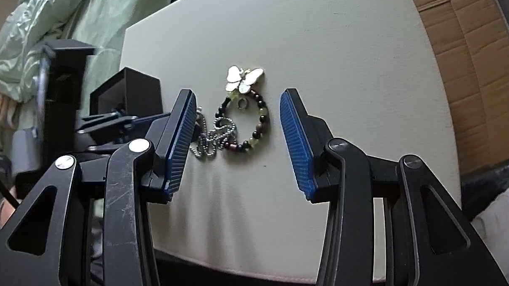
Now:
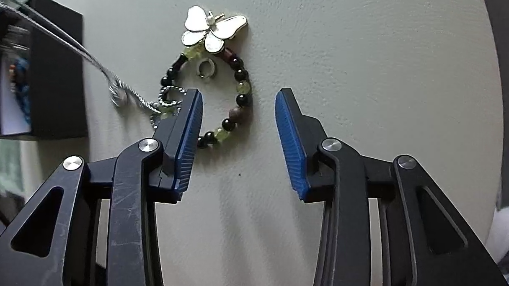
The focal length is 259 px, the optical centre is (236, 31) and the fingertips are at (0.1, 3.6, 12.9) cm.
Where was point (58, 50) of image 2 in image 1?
[144, 104]
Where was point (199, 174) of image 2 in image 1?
[229, 178]
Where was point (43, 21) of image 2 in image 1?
[132, 87]
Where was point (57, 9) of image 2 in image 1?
[142, 77]
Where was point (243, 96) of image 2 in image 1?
[263, 116]
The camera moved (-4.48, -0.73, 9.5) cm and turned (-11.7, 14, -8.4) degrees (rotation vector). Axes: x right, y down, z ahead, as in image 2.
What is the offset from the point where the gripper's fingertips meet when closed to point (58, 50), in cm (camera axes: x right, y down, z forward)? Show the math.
Same point in image 1: (144, 104)
Lens distortion: too large to triangulate
Estimated depth ≈ 17.7 cm
Right of the camera ≈ -14.8 cm
Down from the camera ≈ 1.5 cm
From the fingertips = (right, down, depth) - fingertips = (-14.8, 1.5, 17.7) - (0.1, 3.6, 12.9) = (-14.9, -2.1, 4.8) cm
Between the fingers? no
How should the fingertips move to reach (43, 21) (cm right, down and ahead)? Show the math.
Same point in image 1: (132, 87)
Lens distortion: too large to triangulate
Estimated depth ≈ 16.7 cm
Right of the camera ≈ -15.7 cm
Down from the camera ≈ -0.8 cm
From the fingertips = (right, down, depth) - fingertips = (-15.7, -0.8, 16.7) - (0.1, 3.6, 12.9) = (-15.8, -4.4, 3.8) cm
Between the fingers? no
